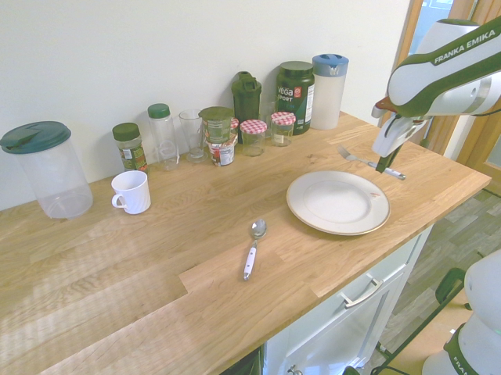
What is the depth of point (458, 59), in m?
0.42
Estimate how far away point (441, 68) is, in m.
0.45
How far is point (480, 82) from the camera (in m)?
0.49
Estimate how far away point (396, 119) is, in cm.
62.0
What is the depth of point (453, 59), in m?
0.43
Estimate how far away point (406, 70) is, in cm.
50.0
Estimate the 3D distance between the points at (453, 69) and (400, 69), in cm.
9.7
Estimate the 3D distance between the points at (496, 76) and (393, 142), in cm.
19.7
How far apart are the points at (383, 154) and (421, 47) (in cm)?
21.1
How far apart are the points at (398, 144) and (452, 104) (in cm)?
18.1
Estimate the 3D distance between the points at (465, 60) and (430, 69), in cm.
5.3
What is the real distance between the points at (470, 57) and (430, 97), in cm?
7.5
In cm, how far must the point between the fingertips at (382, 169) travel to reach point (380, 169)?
1.4
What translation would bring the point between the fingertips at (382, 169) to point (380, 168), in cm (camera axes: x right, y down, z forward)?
-1.1, -0.3, -1.2
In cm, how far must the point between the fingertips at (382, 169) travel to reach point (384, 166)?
3.0
